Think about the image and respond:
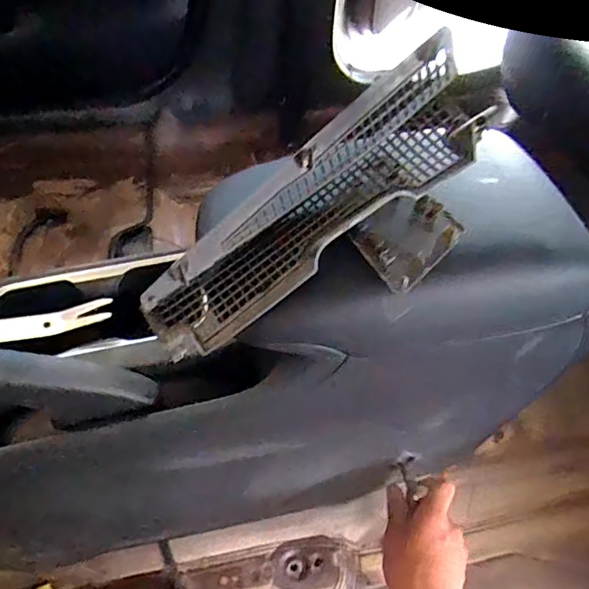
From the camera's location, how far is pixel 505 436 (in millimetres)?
620

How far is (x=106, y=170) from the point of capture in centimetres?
102.5

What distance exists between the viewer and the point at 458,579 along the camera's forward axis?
0.445 m

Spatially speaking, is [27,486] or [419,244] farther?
[27,486]

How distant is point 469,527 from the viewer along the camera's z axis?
0.624 m

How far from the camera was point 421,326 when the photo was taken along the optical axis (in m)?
0.346

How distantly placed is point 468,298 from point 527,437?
1.205ft

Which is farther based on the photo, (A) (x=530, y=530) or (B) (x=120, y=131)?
(B) (x=120, y=131)

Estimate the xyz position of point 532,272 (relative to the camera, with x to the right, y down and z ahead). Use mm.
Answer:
(164, -15, 349)

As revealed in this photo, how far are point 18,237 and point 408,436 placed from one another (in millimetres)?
687

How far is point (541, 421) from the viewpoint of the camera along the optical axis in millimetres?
620

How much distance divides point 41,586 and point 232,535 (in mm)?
200

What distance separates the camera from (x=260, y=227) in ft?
1.039

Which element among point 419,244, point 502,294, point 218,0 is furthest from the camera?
point 218,0

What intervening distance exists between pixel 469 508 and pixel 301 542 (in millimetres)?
211

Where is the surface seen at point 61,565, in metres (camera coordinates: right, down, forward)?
(-0.232, 0.270, 0.505)

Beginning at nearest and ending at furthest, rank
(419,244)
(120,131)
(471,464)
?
(419,244), (471,464), (120,131)

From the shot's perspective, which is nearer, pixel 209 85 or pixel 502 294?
pixel 502 294

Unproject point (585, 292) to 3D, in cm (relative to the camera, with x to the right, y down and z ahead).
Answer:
(20.6, -0.2, 35.8)

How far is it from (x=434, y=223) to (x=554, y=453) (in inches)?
18.32

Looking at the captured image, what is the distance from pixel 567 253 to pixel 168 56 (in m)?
0.851

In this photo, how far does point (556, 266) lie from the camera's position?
1.145 ft

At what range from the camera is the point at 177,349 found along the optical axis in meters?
0.289
